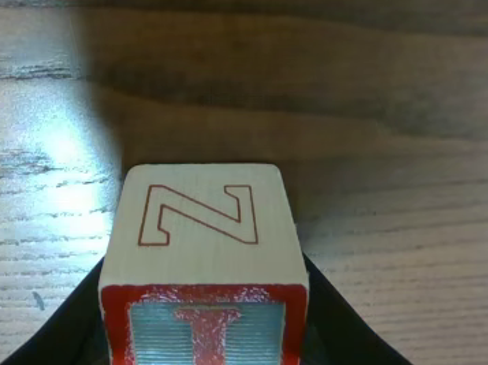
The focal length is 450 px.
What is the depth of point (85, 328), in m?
0.07
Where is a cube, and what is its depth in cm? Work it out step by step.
Location: (202, 289)
Edge pixels: (103, 267), (304, 267)
Apparent size = 304 - 103 = 201 px
Physical size ≈ 2.9 cm
Depth = focal length × physical size / apparent size = 450 × 2.9 / 201 = 6.5 cm
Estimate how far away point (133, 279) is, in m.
0.06
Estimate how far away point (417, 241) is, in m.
0.10
